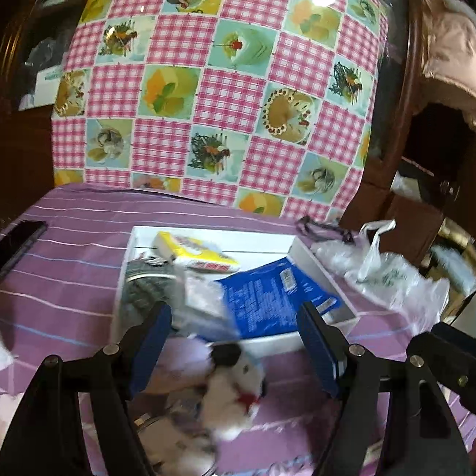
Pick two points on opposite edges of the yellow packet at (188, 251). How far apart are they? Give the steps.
Real size ≈ 11.6 cm
Opposite edges: (153, 243), (239, 265)
Apparent size = √((239 - 153)² + (265 - 243)²) = 89 px
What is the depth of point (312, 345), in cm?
9.0
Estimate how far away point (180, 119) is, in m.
0.391
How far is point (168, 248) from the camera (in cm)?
24.8
